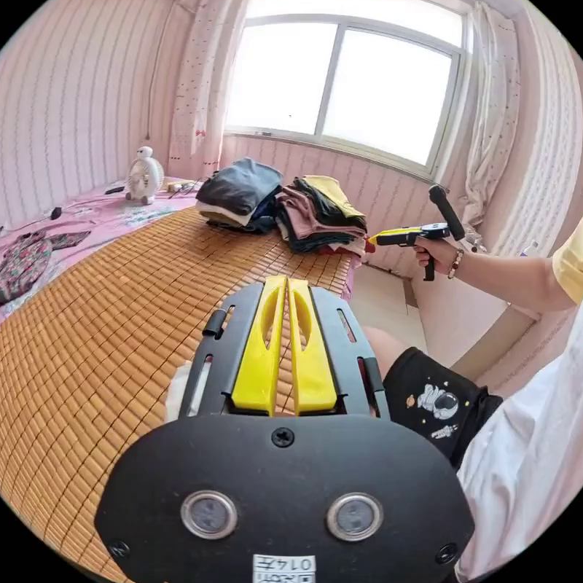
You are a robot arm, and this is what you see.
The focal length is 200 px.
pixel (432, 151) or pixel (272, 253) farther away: Pixel (432, 151).
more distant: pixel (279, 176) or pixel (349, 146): Pixel (349, 146).
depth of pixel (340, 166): 5 feet.
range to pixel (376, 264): 6 feet.
